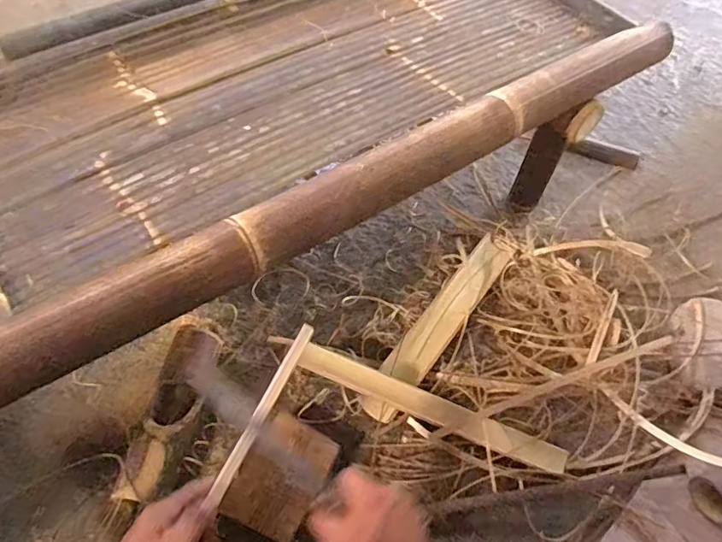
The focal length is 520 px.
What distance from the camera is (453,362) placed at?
2.980 ft

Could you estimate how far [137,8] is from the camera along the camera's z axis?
0.874 metres

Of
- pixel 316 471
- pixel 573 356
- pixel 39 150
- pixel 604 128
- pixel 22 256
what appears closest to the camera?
pixel 22 256

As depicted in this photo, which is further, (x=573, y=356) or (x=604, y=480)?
(x=573, y=356)

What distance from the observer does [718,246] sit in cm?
113.1

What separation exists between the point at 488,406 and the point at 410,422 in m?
0.131

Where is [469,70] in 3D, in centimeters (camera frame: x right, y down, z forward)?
(17.9, -33.0, 86.2)

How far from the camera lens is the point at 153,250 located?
1.973 ft

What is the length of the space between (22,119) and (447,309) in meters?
0.727

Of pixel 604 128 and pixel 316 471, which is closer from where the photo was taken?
pixel 316 471

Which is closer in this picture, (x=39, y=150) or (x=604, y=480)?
(x=39, y=150)

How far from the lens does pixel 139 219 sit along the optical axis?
2.091 ft

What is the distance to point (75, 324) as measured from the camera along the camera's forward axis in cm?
54.0

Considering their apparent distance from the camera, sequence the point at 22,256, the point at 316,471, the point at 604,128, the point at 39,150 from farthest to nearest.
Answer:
1. the point at 604,128
2. the point at 316,471
3. the point at 39,150
4. the point at 22,256

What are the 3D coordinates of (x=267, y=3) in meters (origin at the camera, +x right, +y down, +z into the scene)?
(-0.167, -0.474, 0.928)

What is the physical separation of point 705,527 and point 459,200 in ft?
2.358

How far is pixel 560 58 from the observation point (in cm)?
87.2

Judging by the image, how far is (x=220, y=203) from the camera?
2.145 feet

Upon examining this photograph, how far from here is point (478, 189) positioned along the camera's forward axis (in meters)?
1.177

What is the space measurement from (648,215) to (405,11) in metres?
0.703

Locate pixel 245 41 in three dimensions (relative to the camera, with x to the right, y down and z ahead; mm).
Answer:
(-188, -374, 852)

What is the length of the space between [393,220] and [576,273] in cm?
37.9

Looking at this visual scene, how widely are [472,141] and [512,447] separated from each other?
18.30 inches
